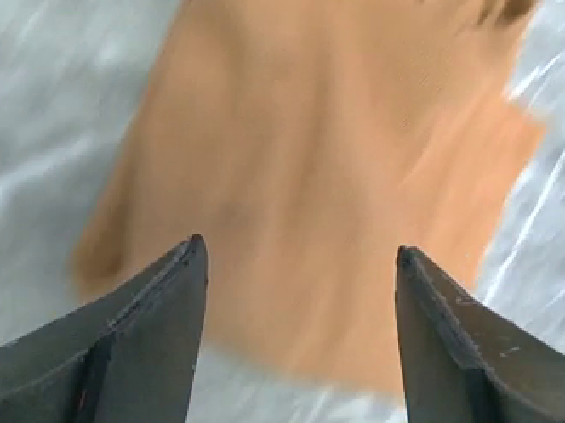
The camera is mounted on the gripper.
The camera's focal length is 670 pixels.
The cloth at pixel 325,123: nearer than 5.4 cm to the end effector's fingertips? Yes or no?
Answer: no
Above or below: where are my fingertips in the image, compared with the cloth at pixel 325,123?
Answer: below
